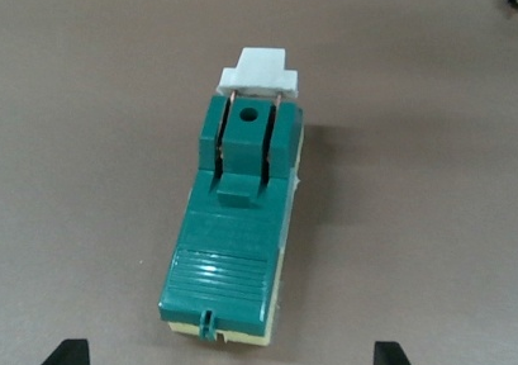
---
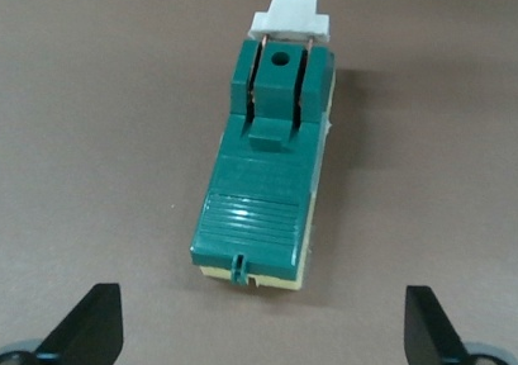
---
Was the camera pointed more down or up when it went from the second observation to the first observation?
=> up
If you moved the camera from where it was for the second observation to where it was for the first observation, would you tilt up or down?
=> up
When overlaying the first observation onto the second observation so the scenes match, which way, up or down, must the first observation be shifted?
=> up
